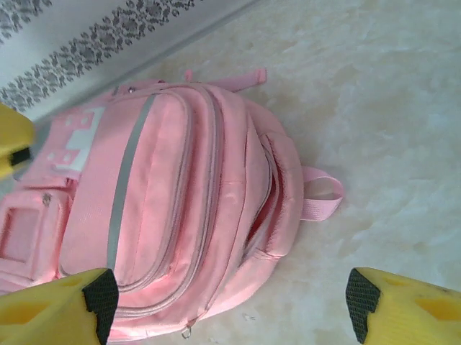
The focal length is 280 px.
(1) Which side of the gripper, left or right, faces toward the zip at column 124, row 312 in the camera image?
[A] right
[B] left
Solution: B
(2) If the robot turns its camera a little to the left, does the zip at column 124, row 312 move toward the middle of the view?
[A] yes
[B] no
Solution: A
